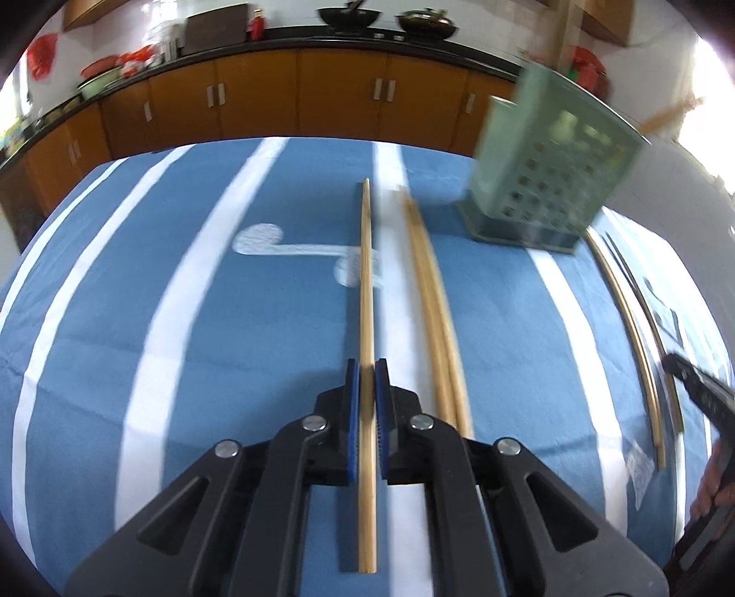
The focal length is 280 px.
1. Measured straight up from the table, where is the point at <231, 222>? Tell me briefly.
It's 0.000 meters up.
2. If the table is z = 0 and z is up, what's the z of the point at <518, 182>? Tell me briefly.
It's 0.057 meters up.
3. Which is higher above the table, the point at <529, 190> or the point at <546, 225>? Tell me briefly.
It's the point at <529, 190>.
